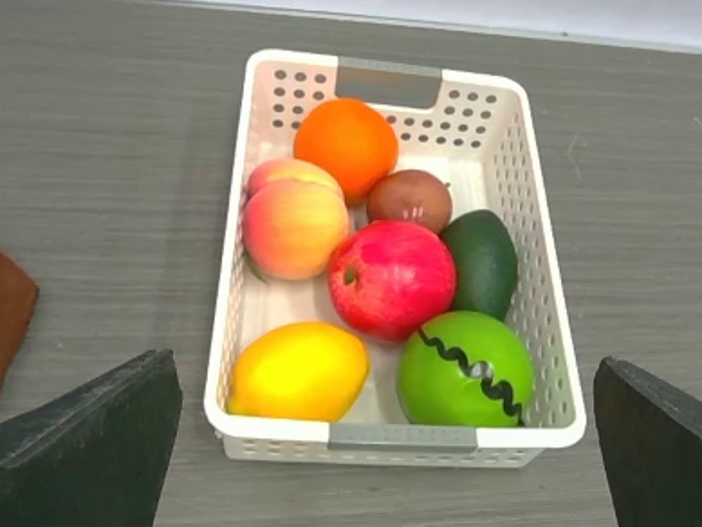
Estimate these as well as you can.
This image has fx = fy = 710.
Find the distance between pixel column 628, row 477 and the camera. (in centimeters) 12.4 cm
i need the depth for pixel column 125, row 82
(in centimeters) 60.4 cm
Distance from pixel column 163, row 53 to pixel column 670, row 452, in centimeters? 60.4 cm
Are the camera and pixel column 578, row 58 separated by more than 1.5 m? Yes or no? No
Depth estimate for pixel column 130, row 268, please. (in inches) 19.8 in
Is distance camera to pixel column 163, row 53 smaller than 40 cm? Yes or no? No
